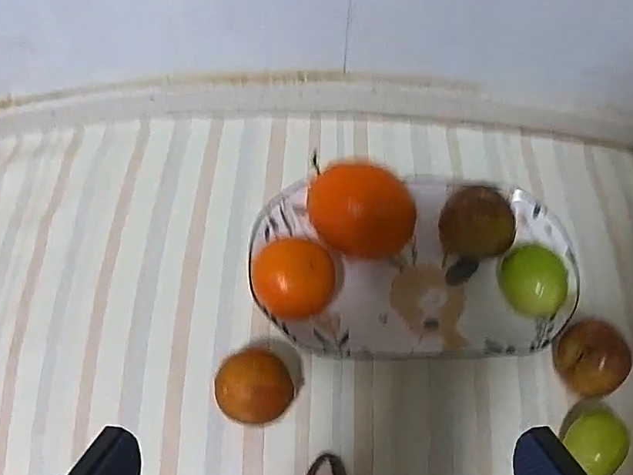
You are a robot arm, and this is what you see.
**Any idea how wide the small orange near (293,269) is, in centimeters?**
About 5.9 cm across.

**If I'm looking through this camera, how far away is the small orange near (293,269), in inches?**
The depth is 12.5 in.

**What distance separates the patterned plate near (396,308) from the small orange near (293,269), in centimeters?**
Estimated: 9.5 cm.

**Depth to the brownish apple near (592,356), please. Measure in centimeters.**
30.9 cm or so.

